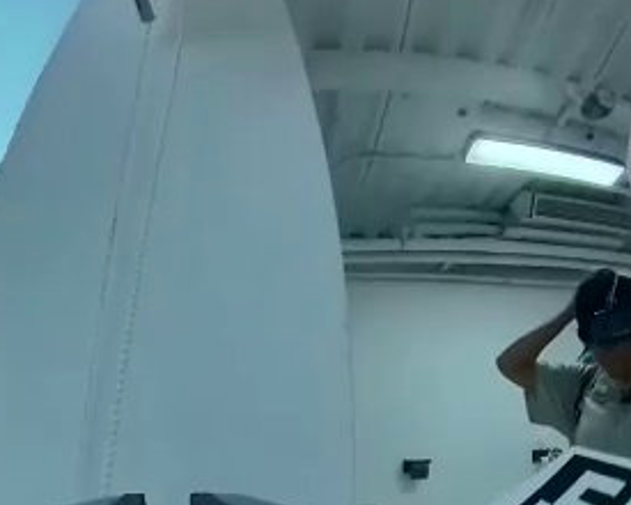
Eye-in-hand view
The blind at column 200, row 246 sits 0.3 m from the camera.
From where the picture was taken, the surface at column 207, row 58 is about 0.4 m away.
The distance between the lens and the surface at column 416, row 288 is 3.1 m.
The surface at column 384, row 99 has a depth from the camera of 2.0 m.
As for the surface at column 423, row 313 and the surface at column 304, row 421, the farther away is the surface at column 423, row 313.
